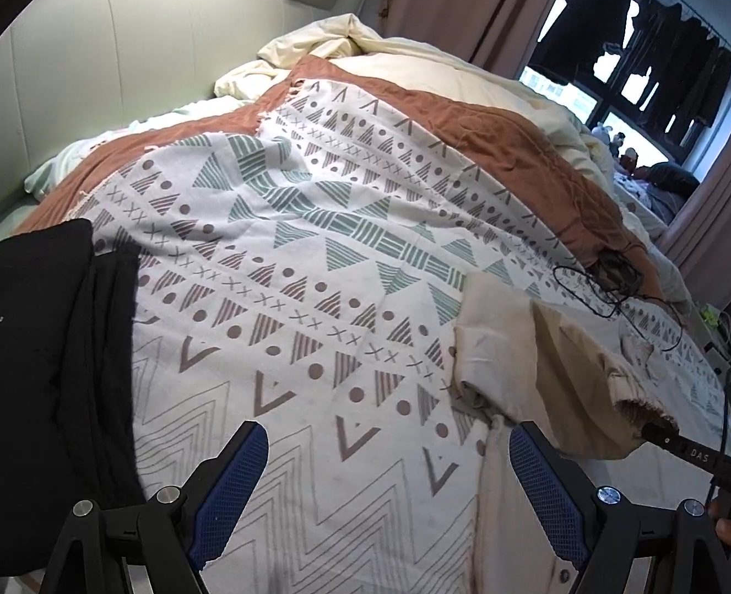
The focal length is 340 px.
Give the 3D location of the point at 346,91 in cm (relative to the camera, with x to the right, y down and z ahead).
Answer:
(-4.6, -43.5, 62.2)

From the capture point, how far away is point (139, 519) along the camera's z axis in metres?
0.05

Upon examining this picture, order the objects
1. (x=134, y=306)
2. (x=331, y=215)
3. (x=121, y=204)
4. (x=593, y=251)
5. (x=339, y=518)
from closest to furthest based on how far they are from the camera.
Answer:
(x=339, y=518) → (x=134, y=306) → (x=121, y=204) → (x=331, y=215) → (x=593, y=251)

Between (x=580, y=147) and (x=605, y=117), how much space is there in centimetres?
180.3

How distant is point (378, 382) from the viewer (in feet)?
1.04

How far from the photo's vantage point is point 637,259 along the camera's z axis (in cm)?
70.9

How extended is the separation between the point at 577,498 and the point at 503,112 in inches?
30.81

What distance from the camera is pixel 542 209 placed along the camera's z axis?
2.125ft

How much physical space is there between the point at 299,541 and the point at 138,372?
0.640ft

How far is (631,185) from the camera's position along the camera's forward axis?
1543mm

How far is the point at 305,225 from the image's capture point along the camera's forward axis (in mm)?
496

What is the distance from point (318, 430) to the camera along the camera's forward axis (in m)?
0.26

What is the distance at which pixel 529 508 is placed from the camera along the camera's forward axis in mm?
241

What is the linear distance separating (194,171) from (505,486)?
1.741 feet

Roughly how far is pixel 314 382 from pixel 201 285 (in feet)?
0.56

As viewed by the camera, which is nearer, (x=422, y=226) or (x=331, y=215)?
(x=331, y=215)

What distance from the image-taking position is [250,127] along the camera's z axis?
0.57 meters

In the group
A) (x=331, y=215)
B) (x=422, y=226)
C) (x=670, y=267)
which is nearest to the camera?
(x=331, y=215)

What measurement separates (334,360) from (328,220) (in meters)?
0.27

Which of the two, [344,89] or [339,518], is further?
[344,89]

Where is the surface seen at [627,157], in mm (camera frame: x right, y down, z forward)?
(1853, -1076, 1755)

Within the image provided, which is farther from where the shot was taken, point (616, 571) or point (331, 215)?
point (331, 215)

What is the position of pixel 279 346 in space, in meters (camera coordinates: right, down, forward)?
(-0.083, 0.046, 0.316)
